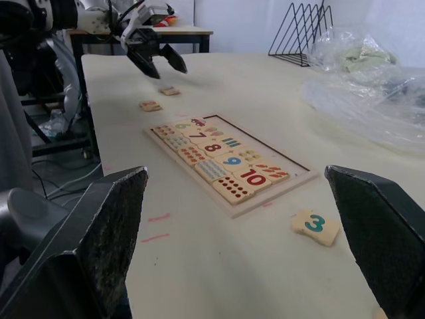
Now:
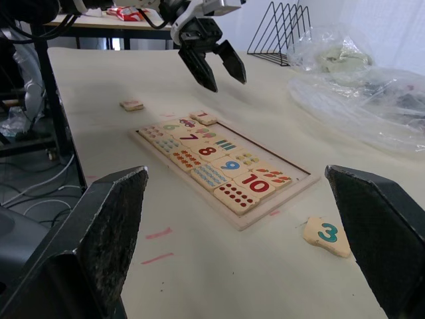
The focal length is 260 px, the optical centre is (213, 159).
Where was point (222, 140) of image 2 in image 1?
[229, 138]
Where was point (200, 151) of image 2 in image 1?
[206, 147]
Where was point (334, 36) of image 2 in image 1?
[354, 35]
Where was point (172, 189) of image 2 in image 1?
[177, 180]
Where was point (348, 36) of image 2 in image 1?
[369, 35]
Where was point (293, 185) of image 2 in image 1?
[290, 180]
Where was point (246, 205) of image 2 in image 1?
[240, 196]
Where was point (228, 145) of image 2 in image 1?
[233, 142]
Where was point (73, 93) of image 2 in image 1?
[100, 96]
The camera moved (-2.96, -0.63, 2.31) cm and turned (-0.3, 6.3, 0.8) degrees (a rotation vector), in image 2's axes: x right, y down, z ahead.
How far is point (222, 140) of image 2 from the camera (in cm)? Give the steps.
Same point in image 1: (229, 138)
Lens distortion: small
With the camera's turn undone = (229, 138) rotated by (0.3, -6.3, -0.8) degrees = (200, 137)
Shift in x = 200 - 222 = -22 px
Pixels from centre = 200 - 213 = -13 px
Depth = (focal length × move right - pixels from centre × move ahead) / shift = (260 × (-2.96) - (-13) × 2.31) / (-22) = (-769.6 - (-30.03)) / (-22) = -739.57 / (-22) = 33.6 cm
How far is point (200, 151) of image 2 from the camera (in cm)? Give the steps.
Same point in image 1: (206, 147)
Lens distortion: small
With the camera's turn undone = (206, 147) rotated by (0.3, -6.3, -0.8) degrees = (177, 146)
Shift in x = 177 - 200 = -23 px
Pixels from centre = 177 - 213 = -36 px
Depth = (focal length × move right - pixels from centre × move ahead) / shift = (260 × (-2.96) - (-36) × 2.31) / (-23) = (-769.6 - (-83.16)) / (-23) = -686.44 / (-23) = 29.8 cm
